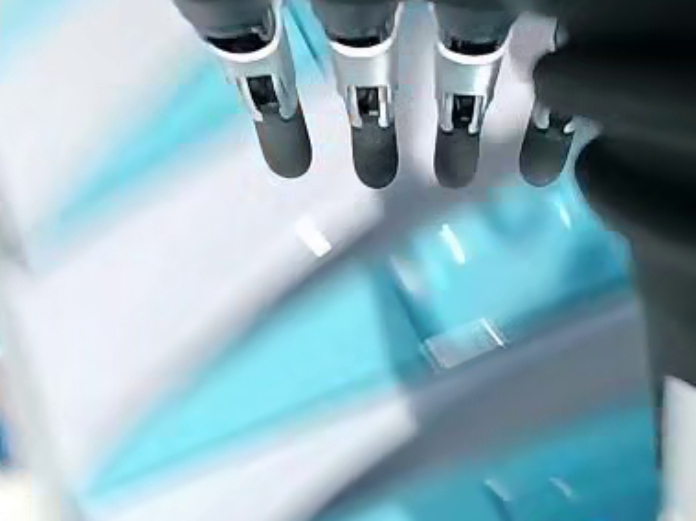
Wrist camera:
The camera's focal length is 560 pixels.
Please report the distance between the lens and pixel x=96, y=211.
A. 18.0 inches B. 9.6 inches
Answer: B.
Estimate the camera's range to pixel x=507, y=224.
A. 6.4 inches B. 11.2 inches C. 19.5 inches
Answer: A.
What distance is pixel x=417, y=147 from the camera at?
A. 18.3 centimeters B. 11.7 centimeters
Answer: A.
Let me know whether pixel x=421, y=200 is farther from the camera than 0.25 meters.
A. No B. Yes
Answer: A.
